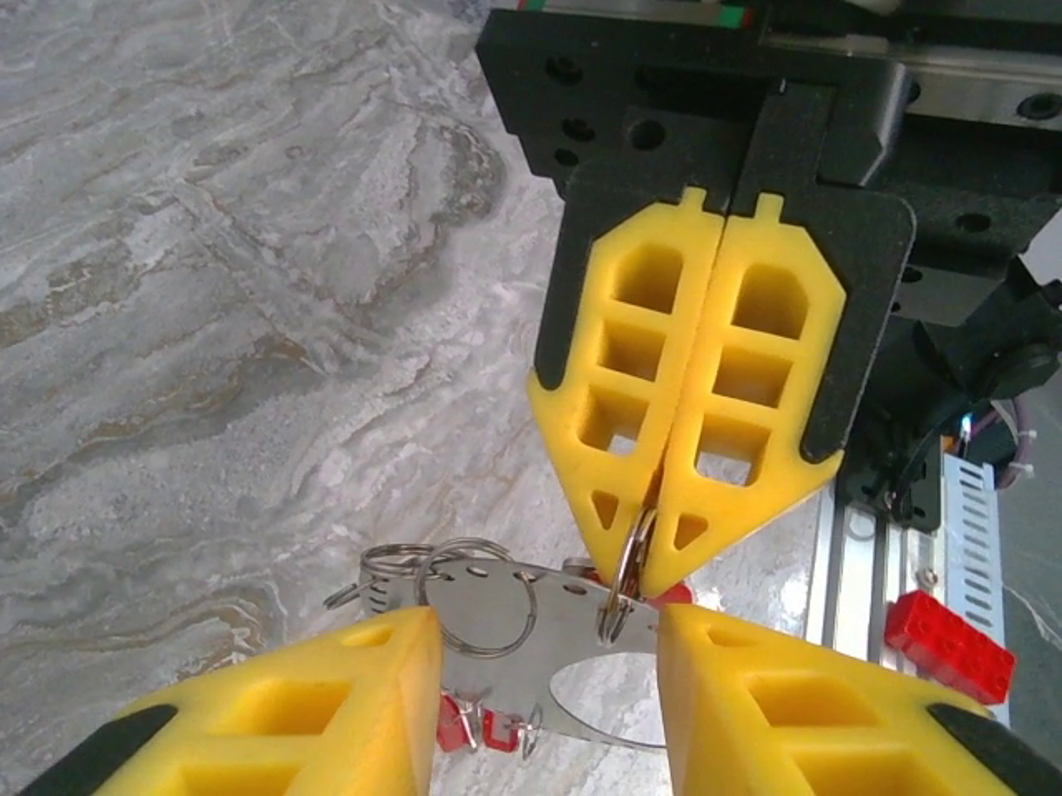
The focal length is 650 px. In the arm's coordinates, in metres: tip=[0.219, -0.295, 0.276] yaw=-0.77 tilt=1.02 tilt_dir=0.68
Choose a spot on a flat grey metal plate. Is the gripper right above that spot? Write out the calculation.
Flat grey metal plate: at (565, 637)
Where the gripper would land: (451, 759)
Offset right in the picture: about 0.009 m
Offset up in the picture: about 0.008 m
Picture right, in the arm's axes = (cos(yaw), sin(yaw)) = (cos(-0.77), sin(-0.77)) = (0.718, -0.696)
Picture up, in the arm's axes = (-sin(yaw), cos(yaw)) = (0.696, 0.718)
Move = offset right * picture right + offset up * picture up = 0.009 * (0.718, -0.696) + 0.008 * (0.696, 0.718) = (0.012, -0.001) m
New position = tip + move = (0.219, -0.295) + (0.012, -0.001) = (0.231, -0.296) m
Length of the move = sqrt(0.012^2 + (-0.001)^2) = 0.012 m
Lined up (within 0.02 m)? 0.012 < 0.02, so yes
